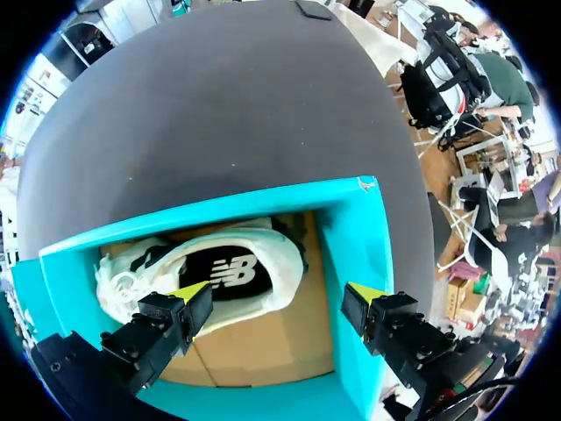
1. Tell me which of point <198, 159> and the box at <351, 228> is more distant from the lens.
Point <198, 159>
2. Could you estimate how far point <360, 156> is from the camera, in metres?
0.251 m
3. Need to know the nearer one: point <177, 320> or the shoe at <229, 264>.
Point <177, 320>
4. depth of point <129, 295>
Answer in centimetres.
12.4 cm
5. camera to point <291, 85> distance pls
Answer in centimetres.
24.7 cm
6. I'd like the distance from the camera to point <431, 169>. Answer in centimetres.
114.1 cm
